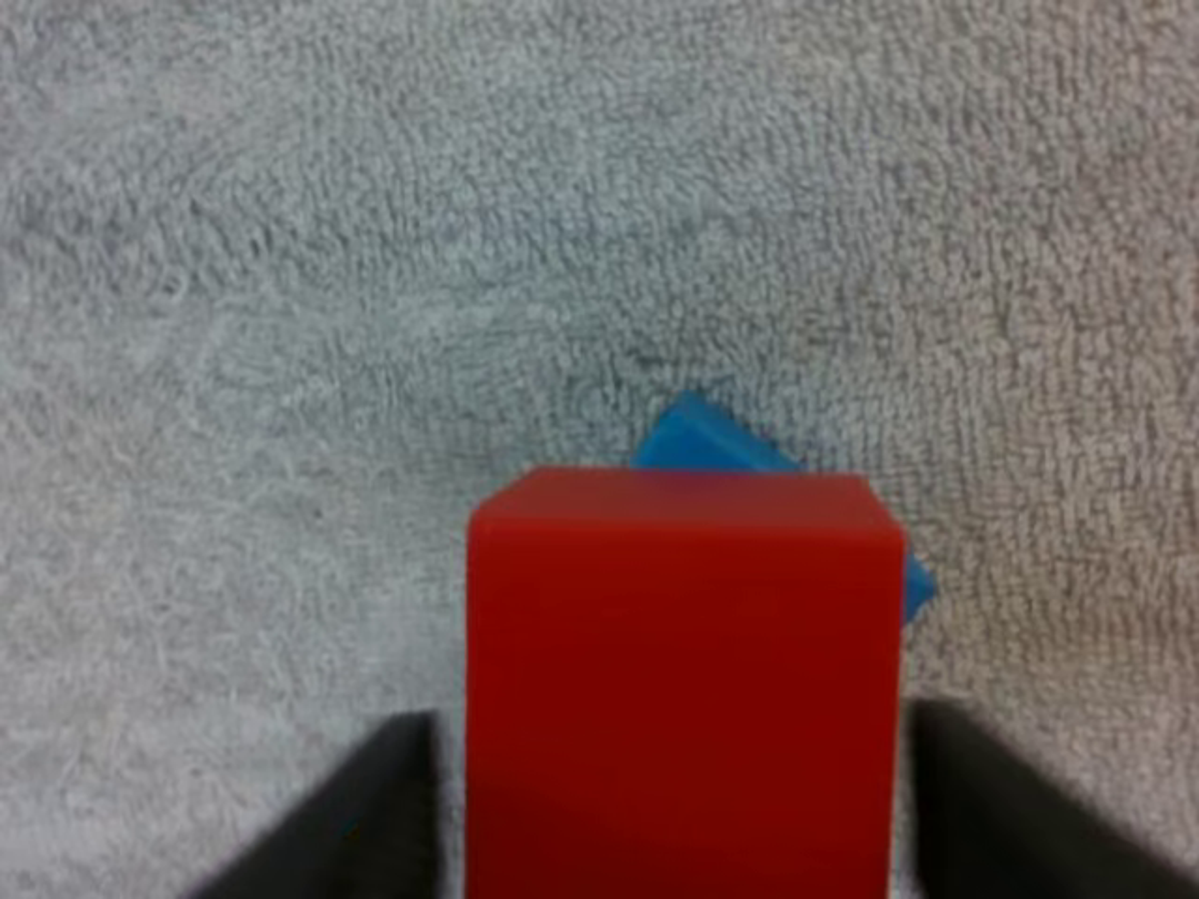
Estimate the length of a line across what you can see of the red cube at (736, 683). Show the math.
Physical size: about 3.8 cm
Endpoints: (467, 683), (896, 683)
Size in pixels = 896 - 467 = 429 px
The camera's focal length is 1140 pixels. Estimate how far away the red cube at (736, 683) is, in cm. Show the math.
Depth = focal length * physical size / size in pixels = 1140 * 3.8 / 429 = 10.1 cm
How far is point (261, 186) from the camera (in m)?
0.18
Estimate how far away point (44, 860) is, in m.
0.20
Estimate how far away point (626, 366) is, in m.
0.18
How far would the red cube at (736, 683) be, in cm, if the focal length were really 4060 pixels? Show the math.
Depth = focal length * physical size / size in pixels = 4060 * 3.8 / 429 = 36.0 cm
